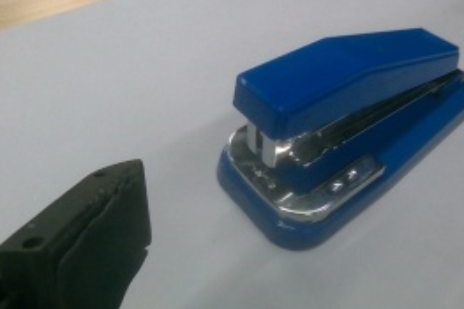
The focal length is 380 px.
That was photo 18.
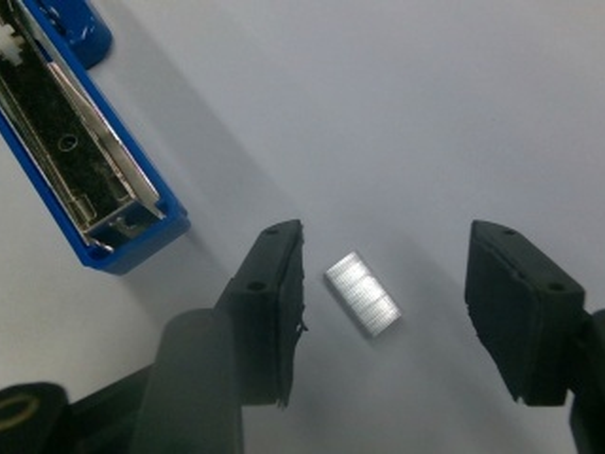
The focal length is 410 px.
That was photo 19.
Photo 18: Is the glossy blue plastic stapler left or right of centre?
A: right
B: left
A
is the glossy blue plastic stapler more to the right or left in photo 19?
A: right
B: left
B
